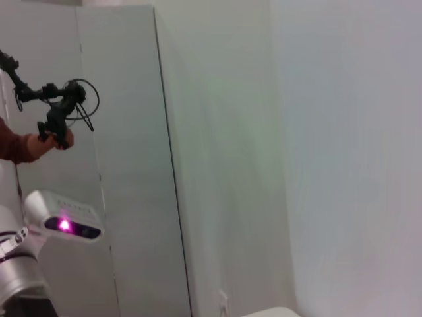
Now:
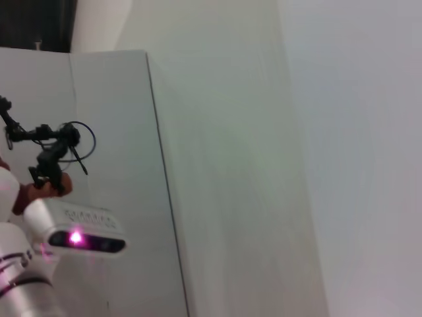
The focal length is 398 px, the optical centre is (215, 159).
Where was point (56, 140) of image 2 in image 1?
[63, 98]
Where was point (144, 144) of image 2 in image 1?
[148, 102]
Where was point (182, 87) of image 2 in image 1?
[186, 51]
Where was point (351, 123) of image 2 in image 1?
[325, 133]
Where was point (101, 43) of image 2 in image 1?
out of view
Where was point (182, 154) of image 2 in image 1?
[184, 117]
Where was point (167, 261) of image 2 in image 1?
[166, 215]
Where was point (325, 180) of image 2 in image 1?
[300, 178]
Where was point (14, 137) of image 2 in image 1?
[23, 97]
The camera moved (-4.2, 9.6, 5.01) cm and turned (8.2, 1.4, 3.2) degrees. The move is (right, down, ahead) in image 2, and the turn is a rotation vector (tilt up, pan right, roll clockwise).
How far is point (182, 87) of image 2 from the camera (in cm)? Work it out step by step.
Match in image 1: (186, 51)
Lens distortion: small
Without the rotation = (186, 51) rotated by (-8.2, -1.4, -3.2) degrees = (173, 112)
Disparity in y = 112 − 87 = 25 px
Pixels from centre = 112 − 159 = -47 px
Depth = (focal length × move down − pixels from centre × move ahead) ÷ disparity = (398 × 9.6 − (-47) × 5.01) ÷ 25 = (3820.8 − (-235.47)) ÷ 25 = 4056.27 ÷ 25 = 162.3 cm
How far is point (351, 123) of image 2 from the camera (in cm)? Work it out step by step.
Match in image 1: (325, 133)
Lens distortion: small
Without the rotation = (325, 133) rotated by (-8.2, -1.4, -3.2) degrees = (315, 184)
Disparity in y = 184 − 123 = 61 px
Pixels from centre = 184 − 159 = 25 px
Depth = (focal length × move down − pixels from centre × move ahead) ÷ disparity = (398 × 9.6 − 25 × 5.01) ÷ 61 = (3820.8 − 125.25) ÷ 61 = 3695.55 ÷ 61 = 60.6 cm
